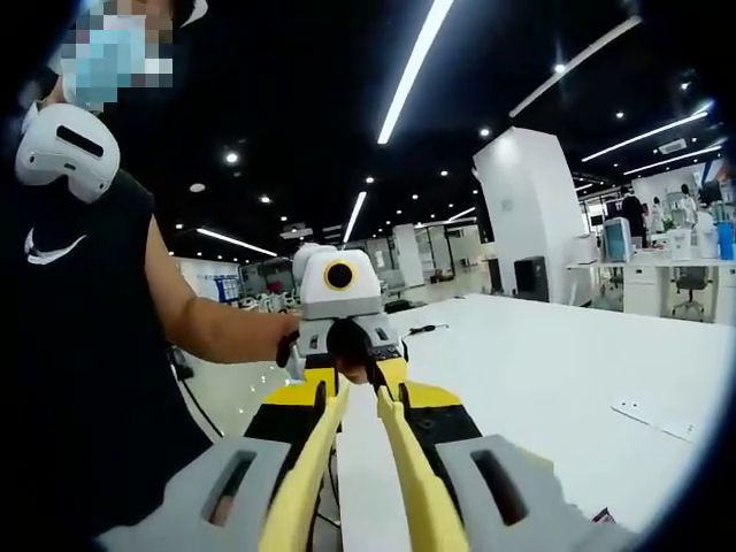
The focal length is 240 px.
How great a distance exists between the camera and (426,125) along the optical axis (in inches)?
100.45

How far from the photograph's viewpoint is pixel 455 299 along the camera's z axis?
1825 millimetres

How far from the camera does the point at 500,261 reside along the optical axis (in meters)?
3.13

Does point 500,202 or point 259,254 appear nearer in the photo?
point 500,202

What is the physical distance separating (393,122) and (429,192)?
2832 mm

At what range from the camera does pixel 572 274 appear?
2.20 m

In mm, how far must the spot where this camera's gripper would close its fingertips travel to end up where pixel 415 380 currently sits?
687

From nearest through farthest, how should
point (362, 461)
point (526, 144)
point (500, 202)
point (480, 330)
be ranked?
point (362, 461), point (480, 330), point (526, 144), point (500, 202)

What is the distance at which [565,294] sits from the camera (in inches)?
86.10

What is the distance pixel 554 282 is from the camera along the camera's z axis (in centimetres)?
218.4

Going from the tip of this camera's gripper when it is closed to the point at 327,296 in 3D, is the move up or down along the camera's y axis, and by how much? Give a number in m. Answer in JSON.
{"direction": "up", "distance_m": 0.038}

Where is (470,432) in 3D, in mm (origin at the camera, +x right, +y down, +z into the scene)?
(34, 50, 61)

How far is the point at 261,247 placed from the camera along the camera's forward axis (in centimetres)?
538.6

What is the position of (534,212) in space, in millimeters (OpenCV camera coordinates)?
(2021, -780, 2300)

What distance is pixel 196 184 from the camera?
109.38 inches

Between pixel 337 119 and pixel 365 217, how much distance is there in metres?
3.05

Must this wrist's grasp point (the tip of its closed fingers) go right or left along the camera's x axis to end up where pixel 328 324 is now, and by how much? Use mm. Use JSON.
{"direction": "left", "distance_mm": 44}

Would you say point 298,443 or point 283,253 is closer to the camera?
point 298,443

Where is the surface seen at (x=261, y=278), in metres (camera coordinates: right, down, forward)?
(-2.470, 0.026, 5.529)

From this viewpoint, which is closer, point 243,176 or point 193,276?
point 243,176

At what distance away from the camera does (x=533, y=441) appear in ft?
1.01

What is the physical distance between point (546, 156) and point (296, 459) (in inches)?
143.41

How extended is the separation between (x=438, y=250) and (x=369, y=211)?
1.75 metres

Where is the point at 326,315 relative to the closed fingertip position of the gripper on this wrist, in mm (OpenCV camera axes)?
(-47, -20, 99)

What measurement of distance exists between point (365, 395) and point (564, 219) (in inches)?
123.55

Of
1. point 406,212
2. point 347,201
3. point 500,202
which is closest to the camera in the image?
point 500,202

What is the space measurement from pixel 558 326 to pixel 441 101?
2511 mm
